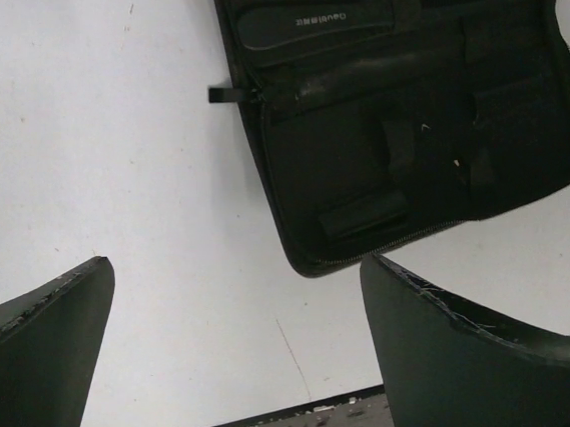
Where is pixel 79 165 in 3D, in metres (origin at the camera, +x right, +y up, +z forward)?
(-0.111, 0.026, 0.223)

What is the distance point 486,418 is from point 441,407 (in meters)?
0.02

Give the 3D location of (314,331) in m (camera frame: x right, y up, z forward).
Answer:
(0.019, -0.082, 0.304)

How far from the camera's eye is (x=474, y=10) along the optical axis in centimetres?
27.3

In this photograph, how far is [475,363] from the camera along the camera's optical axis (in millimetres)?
82

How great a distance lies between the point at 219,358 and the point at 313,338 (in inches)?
2.64

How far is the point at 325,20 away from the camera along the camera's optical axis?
0.24 meters

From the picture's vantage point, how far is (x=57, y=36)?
20.4 cm

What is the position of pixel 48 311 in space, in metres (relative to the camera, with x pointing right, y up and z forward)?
(-0.055, -0.023, 0.095)

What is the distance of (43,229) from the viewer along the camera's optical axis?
223 millimetres

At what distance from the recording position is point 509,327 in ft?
0.29

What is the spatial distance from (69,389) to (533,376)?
0.339 ft

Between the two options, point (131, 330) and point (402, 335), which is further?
point (131, 330)

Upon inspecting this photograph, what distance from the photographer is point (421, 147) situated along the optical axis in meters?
0.27

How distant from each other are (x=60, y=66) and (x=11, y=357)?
0.18m

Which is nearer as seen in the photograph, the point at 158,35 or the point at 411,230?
the point at 158,35

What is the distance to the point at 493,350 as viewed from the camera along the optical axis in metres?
0.08

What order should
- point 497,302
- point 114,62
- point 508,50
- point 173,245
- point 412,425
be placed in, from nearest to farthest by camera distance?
1. point 412,425
2. point 114,62
3. point 173,245
4. point 508,50
5. point 497,302

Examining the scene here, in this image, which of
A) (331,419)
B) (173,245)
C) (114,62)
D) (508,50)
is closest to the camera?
(114,62)

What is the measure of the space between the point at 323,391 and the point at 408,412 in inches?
8.72

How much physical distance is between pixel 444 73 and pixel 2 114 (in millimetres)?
255

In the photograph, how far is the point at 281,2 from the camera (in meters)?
0.23

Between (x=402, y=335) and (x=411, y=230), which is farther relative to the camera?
(x=411, y=230)
